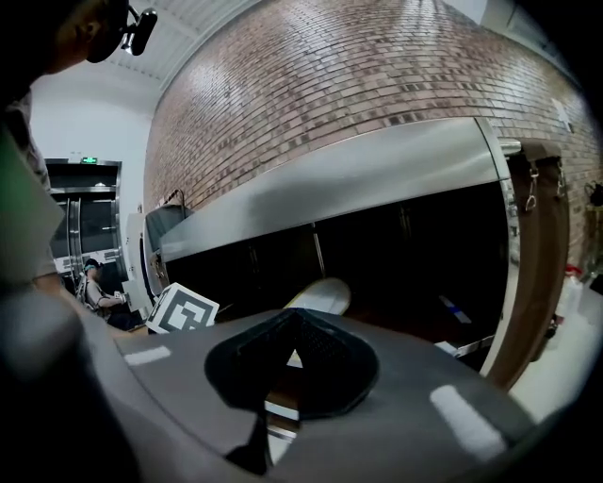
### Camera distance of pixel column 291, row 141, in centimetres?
67.5 centimetres.

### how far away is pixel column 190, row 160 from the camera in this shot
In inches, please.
42.3 inches.

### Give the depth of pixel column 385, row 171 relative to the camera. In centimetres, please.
11.9 centimetres.

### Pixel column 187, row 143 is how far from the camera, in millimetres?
1094 millimetres.

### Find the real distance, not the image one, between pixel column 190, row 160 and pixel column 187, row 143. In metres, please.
0.267 metres.

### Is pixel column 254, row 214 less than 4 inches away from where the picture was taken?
No.

